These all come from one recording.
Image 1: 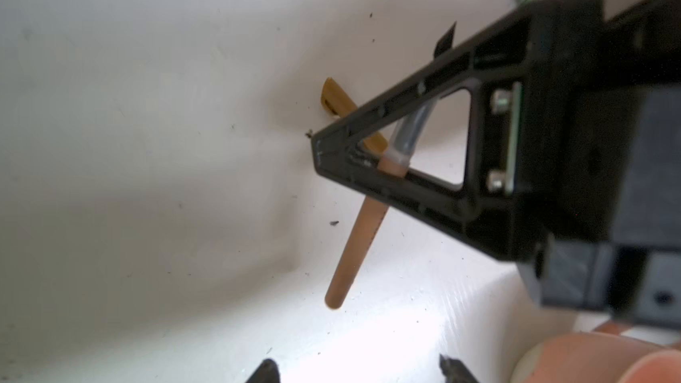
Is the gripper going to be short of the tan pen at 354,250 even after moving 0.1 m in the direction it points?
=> No.
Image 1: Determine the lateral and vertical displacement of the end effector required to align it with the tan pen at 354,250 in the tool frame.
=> 0.003 m left / 0.022 m up.
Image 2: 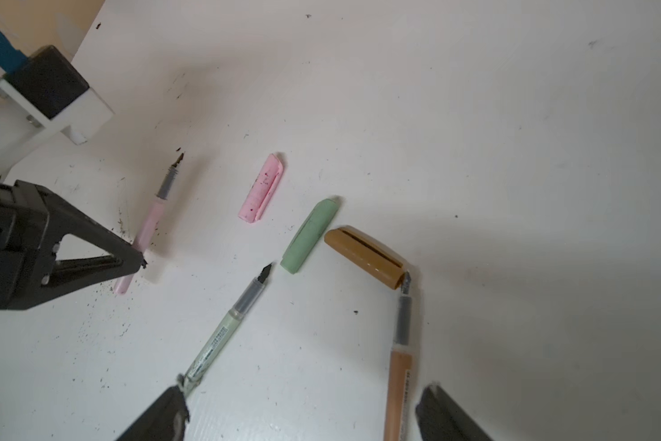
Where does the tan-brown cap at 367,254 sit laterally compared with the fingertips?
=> 0.044 m right.
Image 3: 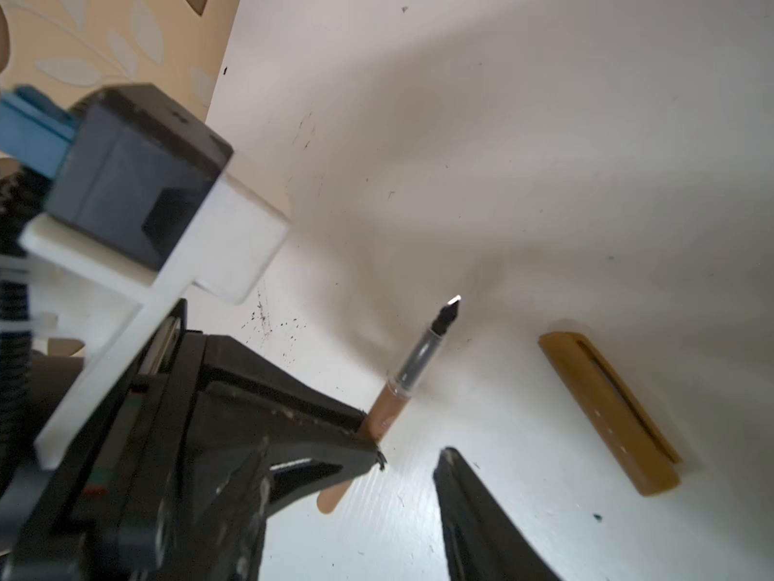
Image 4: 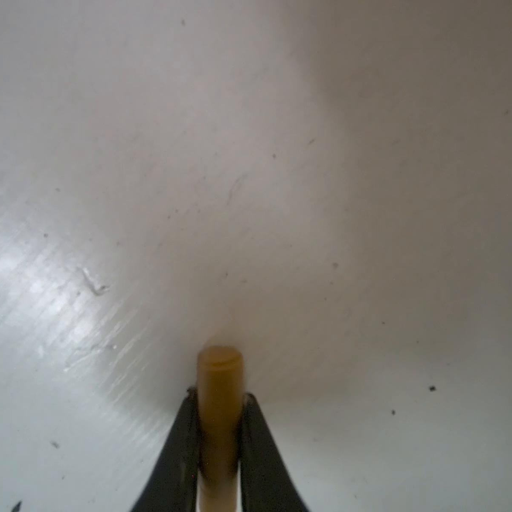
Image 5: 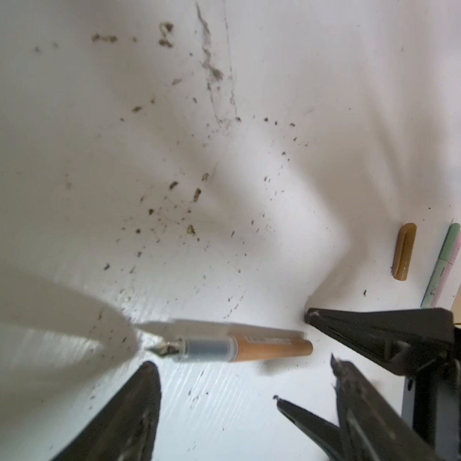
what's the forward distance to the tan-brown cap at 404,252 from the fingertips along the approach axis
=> Approx. 0.165 m.
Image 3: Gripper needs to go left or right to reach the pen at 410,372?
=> Right.
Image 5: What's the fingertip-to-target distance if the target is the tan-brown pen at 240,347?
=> Approx. 0.037 m.
